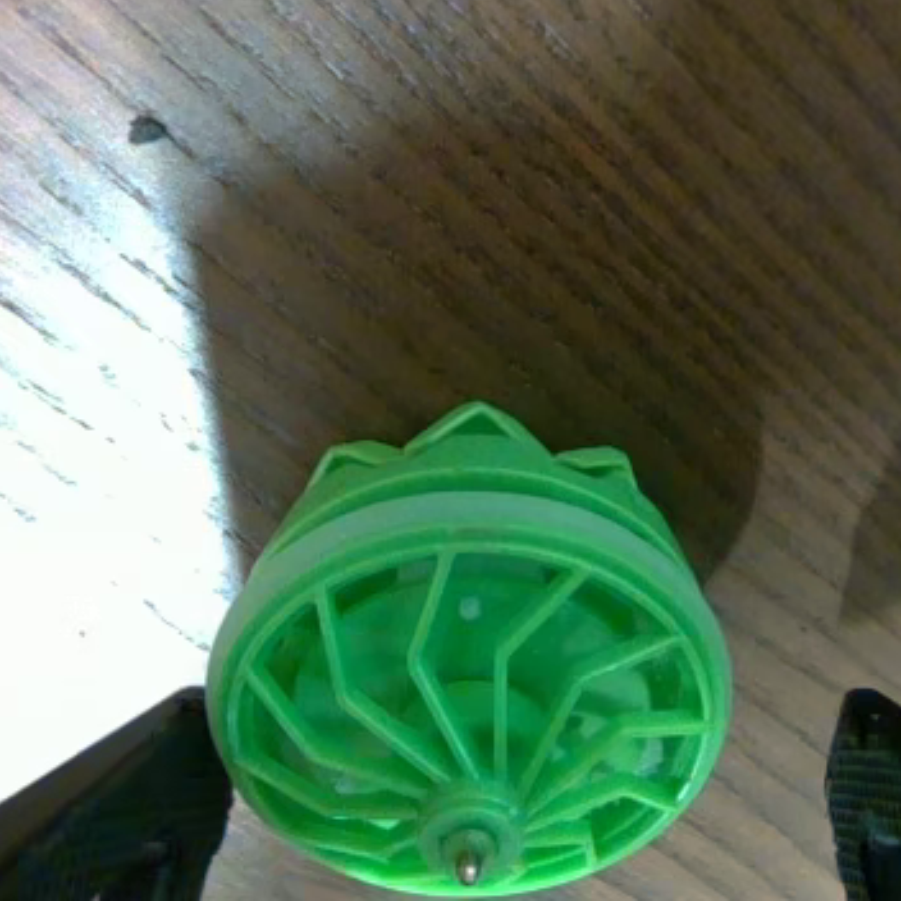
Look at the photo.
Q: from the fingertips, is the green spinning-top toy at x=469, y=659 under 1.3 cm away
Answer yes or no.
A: No
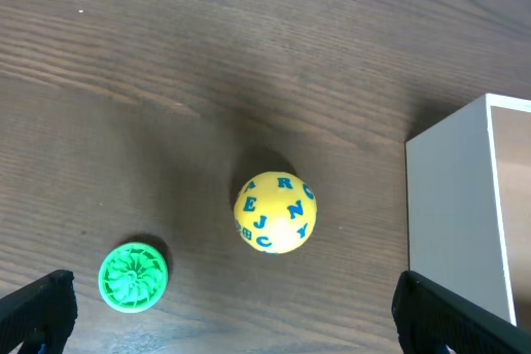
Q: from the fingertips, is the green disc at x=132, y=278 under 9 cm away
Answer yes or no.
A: No
